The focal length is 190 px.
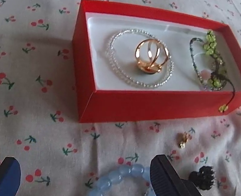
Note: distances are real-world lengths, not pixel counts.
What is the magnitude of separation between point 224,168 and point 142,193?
103mm

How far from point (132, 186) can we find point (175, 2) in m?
0.253

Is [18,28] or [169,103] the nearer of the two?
[169,103]

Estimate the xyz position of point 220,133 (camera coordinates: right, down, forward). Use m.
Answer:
(0.115, 0.040, 0.234)

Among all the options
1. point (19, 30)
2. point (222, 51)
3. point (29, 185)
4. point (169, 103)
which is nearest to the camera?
point (29, 185)

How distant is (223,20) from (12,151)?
35.1 centimetres

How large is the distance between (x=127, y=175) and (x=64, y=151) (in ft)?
0.190

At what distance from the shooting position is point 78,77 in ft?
0.612

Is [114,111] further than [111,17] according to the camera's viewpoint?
No

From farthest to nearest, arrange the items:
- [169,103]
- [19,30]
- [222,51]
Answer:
1. [222,51]
2. [19,30]
3. [169,103]

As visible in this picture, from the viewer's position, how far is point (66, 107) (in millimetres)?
189

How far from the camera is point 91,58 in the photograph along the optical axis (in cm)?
15.3

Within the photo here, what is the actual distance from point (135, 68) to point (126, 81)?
1.7 centimetres

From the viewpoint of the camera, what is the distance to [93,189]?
16.8cm

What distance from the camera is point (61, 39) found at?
217mm

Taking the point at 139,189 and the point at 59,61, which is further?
the point at 59,61

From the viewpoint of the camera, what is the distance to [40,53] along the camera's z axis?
20.1 centimetres

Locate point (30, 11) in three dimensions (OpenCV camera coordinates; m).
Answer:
(-0.097, -0.096, 0.217)

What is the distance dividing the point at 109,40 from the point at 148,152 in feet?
0.351

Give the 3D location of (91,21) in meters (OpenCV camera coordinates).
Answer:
(-0.025, -0.069, 0.191)

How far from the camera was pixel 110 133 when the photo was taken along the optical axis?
19.3cm

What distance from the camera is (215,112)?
0.751ft

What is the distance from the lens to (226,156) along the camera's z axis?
0.735 feet
